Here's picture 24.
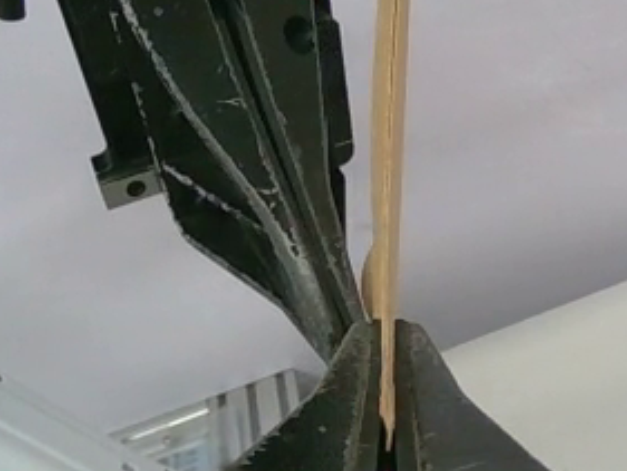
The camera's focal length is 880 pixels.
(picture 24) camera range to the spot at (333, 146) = 264 mm
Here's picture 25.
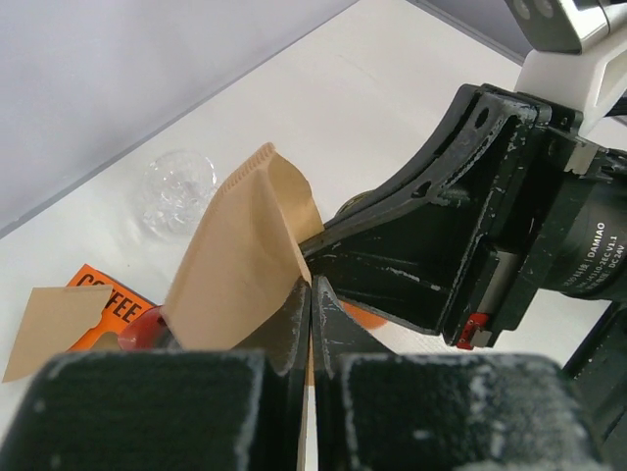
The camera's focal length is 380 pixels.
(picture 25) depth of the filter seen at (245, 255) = 167 mm
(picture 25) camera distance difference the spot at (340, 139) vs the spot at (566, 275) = 499 mm
